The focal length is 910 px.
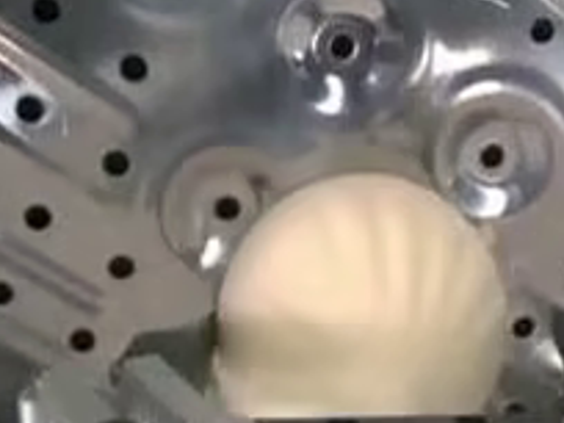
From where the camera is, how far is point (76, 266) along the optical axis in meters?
0.24

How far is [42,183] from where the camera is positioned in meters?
0.23

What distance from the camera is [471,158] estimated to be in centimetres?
24.0

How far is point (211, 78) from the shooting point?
22.9cm

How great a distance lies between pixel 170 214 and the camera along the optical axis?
0.24 metres

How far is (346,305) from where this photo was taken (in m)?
0.22

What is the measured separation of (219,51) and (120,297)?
7.1 centimetres

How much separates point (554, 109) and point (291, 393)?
102 millimetres

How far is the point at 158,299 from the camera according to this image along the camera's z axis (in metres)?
0.25

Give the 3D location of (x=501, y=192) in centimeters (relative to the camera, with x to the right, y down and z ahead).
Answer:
(6.0, -0.5, 24.4)

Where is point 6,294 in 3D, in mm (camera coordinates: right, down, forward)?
(-71, 21, 246)

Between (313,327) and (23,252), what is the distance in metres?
0.08

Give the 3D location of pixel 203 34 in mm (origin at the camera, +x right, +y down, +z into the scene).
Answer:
(-19, -44, 225)

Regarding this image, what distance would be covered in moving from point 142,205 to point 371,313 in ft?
0.21

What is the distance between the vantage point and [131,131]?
23.2 centimetres

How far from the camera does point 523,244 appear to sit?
25.2 centimetres
